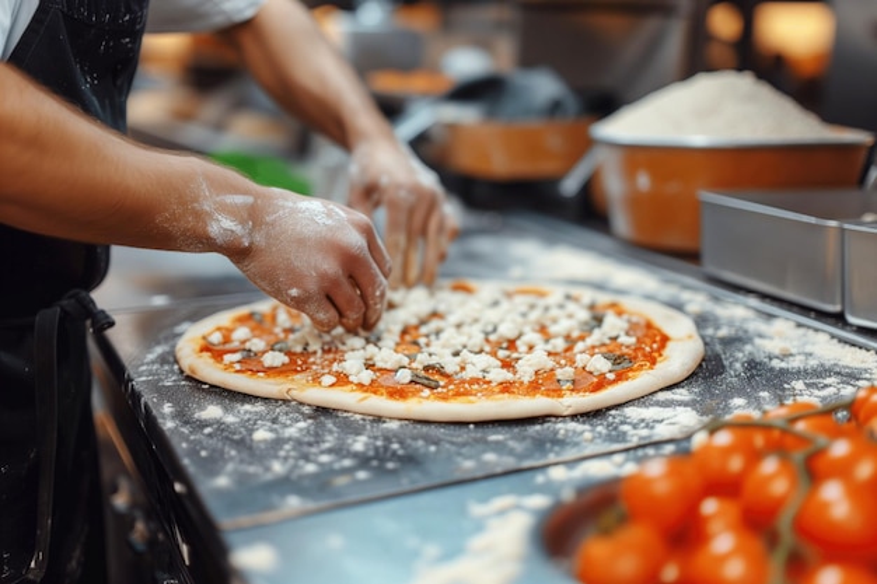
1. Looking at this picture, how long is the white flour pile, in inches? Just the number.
7.1
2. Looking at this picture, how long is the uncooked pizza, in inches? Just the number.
13.1
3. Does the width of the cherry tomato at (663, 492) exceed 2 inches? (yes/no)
no
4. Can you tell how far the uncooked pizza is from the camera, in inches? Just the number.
34.8
